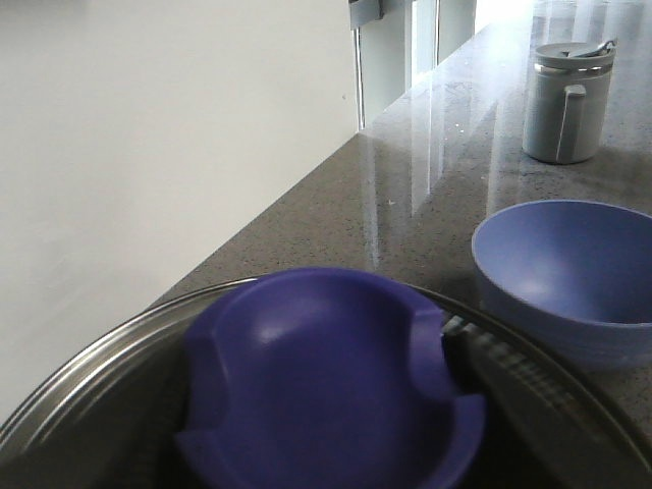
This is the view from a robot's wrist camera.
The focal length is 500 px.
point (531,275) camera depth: 419 millimeters.
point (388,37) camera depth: 1565 millimeters.
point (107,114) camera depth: 366 millimeters.
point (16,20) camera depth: 301 millimeters.
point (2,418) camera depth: 337 millimeters.
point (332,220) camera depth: 535 millimeters.
